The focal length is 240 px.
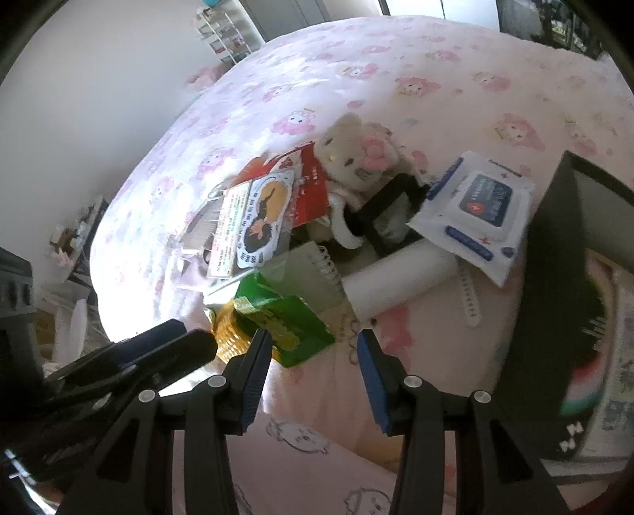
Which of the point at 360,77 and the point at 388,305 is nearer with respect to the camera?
the point at 388,305

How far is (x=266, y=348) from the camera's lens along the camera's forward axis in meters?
0.103

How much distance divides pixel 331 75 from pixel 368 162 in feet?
1.327

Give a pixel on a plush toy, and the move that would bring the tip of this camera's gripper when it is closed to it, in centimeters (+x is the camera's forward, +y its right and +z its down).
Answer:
(352,155), offset (6.2, 3.3, -13.4)

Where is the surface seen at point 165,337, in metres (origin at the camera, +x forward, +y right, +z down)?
(0.123, -0.086, 0.039)

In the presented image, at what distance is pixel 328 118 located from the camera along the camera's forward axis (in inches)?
13.35

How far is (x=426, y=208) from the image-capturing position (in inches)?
7.44

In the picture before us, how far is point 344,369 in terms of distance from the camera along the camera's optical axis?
0.215 m

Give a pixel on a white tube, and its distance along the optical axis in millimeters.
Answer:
[396, 283], 207 millimeters

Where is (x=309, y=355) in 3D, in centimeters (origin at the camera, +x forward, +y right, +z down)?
(22.5, -0.3, 8.1)

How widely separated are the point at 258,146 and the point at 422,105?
27.1cm

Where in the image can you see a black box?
[555,285]

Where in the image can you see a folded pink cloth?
(300,443)

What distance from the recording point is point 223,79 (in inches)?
28.68

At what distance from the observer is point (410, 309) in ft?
0.702

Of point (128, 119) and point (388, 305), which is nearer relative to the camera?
point (388, 305)

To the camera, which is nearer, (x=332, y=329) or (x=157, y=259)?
(x=332, y=329)

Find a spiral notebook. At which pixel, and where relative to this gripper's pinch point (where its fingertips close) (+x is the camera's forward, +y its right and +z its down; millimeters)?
(312,273), offset (90, -1, -34)

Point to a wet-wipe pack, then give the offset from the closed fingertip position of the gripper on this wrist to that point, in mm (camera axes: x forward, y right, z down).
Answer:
[480,209], offset (47, 146, -90)

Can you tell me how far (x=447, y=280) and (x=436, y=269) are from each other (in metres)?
0.024

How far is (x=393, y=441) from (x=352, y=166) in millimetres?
238

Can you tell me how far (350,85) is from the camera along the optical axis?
1.204ft

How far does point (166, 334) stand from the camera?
125 millimetres
